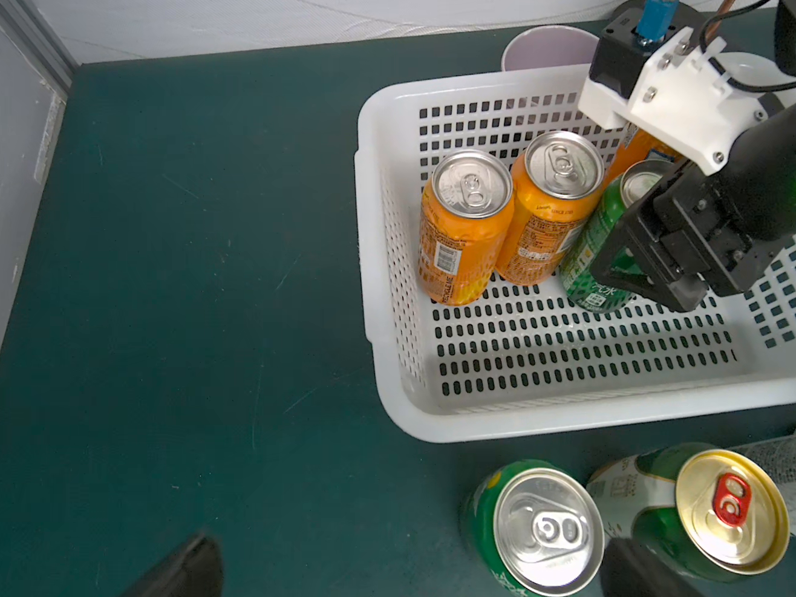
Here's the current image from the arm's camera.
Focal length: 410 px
For the white perforated basket at x=512, y=364 and the green can at x=533, y=530, which is farther from the camera?

white perforated basket

How wide does the hand have to open to take the green can at x=533, y=530? Give it in m. Leave out the unit.

0.061

